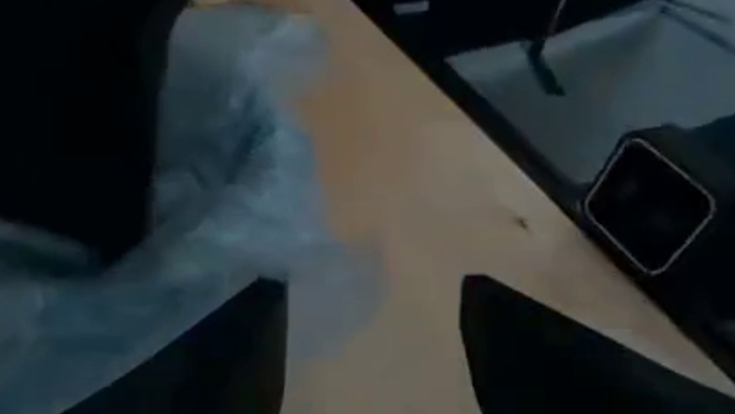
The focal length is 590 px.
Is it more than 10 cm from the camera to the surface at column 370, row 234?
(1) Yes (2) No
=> (1)
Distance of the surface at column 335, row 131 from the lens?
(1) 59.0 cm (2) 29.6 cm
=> (2)
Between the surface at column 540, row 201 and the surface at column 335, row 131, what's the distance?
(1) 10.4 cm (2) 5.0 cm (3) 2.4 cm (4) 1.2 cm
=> (1)
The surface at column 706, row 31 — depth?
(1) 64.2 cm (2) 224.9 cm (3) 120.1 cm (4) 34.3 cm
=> (2)
